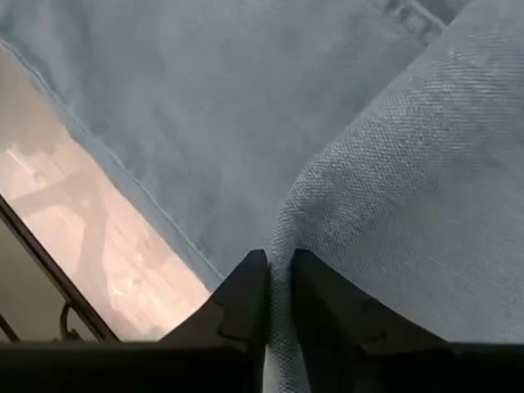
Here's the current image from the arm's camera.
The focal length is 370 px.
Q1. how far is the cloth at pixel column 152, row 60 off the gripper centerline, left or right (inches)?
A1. 3 inches to the left

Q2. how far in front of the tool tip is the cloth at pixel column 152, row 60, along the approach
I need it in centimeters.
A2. About 19 centimeters

